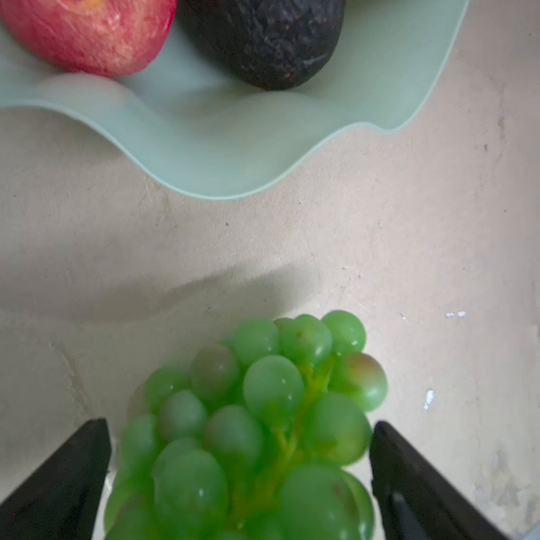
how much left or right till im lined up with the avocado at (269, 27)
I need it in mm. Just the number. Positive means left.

-13

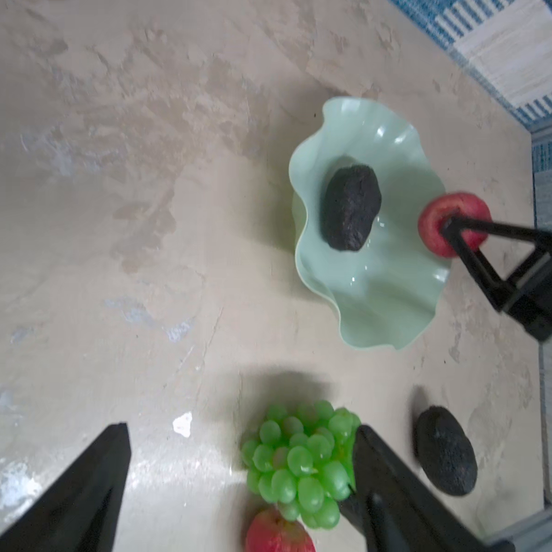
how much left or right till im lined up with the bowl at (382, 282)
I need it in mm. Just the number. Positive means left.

-171

